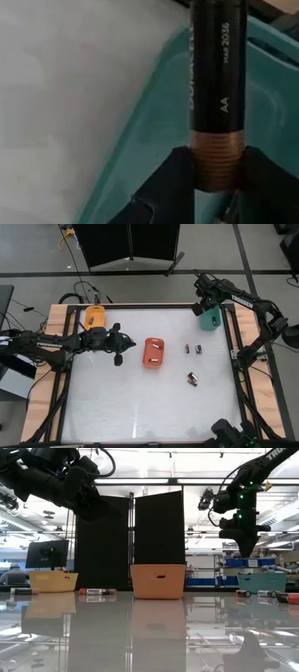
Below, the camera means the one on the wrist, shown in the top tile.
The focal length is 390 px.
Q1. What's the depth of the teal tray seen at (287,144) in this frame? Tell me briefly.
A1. About 23.1 cm.

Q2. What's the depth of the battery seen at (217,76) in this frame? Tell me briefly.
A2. About 9.7 cm.

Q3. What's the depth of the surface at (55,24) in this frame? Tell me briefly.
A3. About 21.6 cm.

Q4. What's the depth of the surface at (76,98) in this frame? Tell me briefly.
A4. About 22.2 cm.

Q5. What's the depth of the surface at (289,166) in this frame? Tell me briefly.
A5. About 22.5 cm.

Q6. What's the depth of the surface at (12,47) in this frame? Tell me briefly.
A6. About 21.4 cm.

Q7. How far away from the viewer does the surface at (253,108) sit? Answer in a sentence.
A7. I'd say 23.6 cm.

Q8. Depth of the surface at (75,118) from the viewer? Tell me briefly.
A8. Roughly 22.3 cm.

